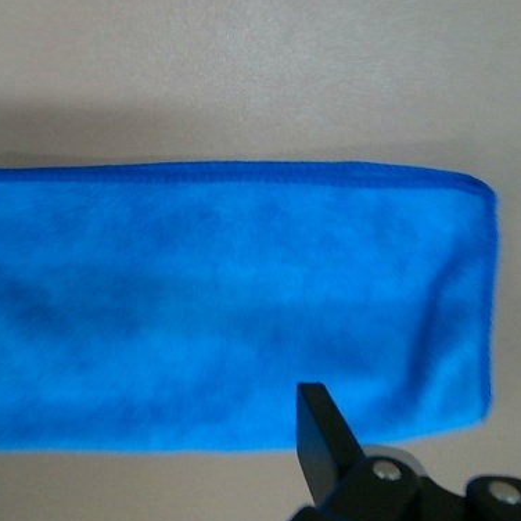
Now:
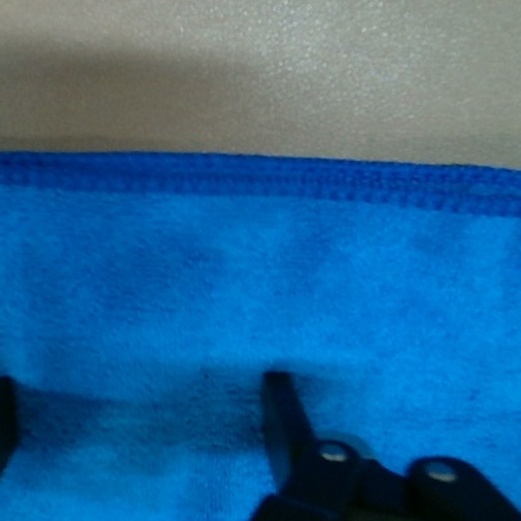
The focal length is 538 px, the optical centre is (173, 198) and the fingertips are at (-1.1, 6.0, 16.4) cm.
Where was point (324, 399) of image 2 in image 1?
[283, 295]
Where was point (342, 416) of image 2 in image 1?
[294, 304]
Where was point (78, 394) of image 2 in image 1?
[145, 300]
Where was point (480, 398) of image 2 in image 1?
[370, 291]
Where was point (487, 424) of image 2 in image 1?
[375, 306]
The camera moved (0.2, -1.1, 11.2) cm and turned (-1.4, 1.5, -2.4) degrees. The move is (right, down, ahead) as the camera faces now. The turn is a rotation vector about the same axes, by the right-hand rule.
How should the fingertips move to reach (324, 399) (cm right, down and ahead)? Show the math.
Match in image 1: (283, 295)
Lens distortion: small
With the camera's turn undone = (283, 295) rotated by (1.4, -1.5, 2.4) degrees = (264, 285)
Shift in y = 285 - 399 = -114 px
Pixels from centre = 285 - 198 = 87 px
Depth = (focal length * move down - pixels from centre * move ahead) / shift = (538 * (-1.1) - 87 * 11.2) / (-114) = (-591.8 - 974.4) / (-114) = -1566.2 / (-114) = 13.7 cm
Right of the camera = (x - centre x) * depth / focal length = (324 - 173) * 13.7 / 538 = 3.8 cm
Down from the camera = (y - centre y) * depth / focal length = (399 - 198) * 13.7 / 538 = 5.1 cm
Offset = (right, down, depth) - fingertips = (3.8, 5.1, 13.7) - (-1.1, 6.0, 16.4) = (4.9, -0.9, -2.7) cm
If I closed now, would that point be between the fingertips? maybe
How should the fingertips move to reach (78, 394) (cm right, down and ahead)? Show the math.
Match in image 1: (145, 300)
Lens distortion: small
With the camera's turn undone = (145, 300) rotated by (1.4, -1.5, 2.4) degrees = (127, 285)
Shift in y = 285 - 394 = -109 px
Pixels from centre = 285 - 198 = 87 px
Depth = (focal length * move down - pixels from centre * move ahead) / shift = (538 * (-1.1) - 87 * 11.2) / (-109) = (-591.8 - 974.4) / (-109) = -1566.2 / (-109) = 14.4 cm
Right of the camera = (x - centre x) * depth / focal length = (78 - 173) * 14.4 / 538 = -2.5 cm
Down from the camera = (y - centre y) * depth / focal length = (394 - 198) * 14.4 / 538 = 5.2 cm
Offset = (right, down, depth) - fingertips = (-2.5, 5.2, 14.4) - (-1.1, 6.0, 16.4) = (-1.4, -0.8, -2.0) cm
If I closed now, would that point be between the fingertips? yes
